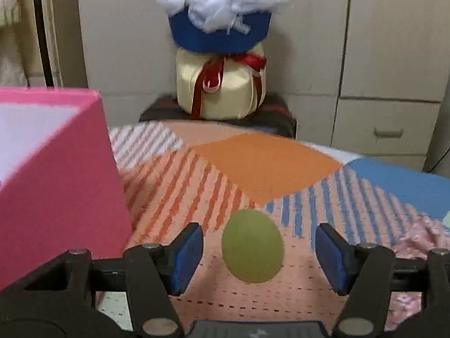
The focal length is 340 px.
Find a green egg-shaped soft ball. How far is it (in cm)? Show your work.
Position in the image: (252, 246)
Endpoints: (221, 246), (283, 246)
Size in the image = 283 - 221 = 62 px
Actual size ~ 3.8 cm
Depth = focal length * actual size / size in the image = 340 * 3.8 / 62 = 20.8 cm
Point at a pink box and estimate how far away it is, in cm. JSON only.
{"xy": [28, 198], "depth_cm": 11.7}
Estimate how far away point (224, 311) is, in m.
0.185
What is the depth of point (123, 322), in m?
0.171
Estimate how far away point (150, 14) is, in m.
0.761
